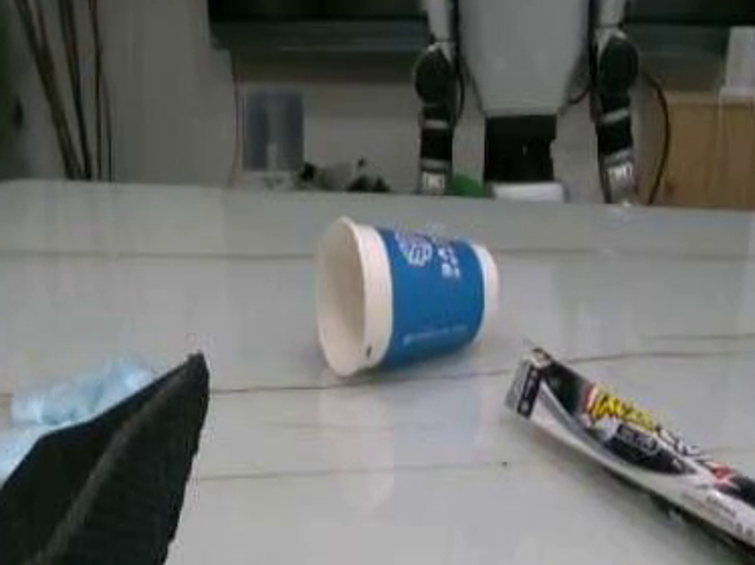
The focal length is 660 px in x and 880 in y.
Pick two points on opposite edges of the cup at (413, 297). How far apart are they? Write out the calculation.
Real span ~ 13.4 cm
Opposite edges: (317, 297), (497, 297)
Span in the image = 497 - 317 = 180 px
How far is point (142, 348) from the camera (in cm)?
51.2
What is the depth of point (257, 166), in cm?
209.8
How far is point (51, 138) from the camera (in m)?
2.756
